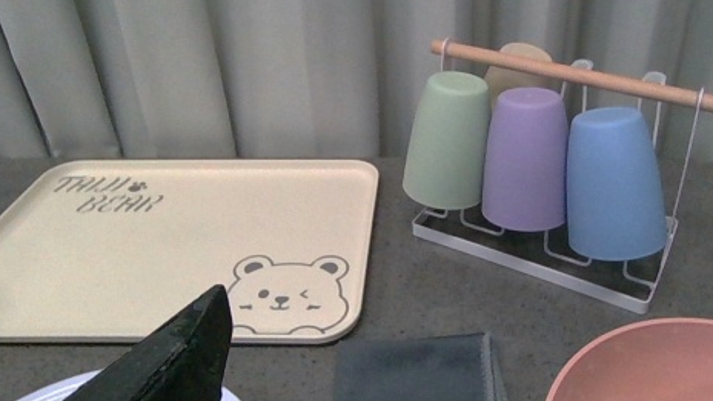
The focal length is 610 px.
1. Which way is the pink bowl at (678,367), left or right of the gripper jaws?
right
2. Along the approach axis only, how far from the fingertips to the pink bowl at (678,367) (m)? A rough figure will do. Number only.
0.19
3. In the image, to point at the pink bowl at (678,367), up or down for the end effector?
down
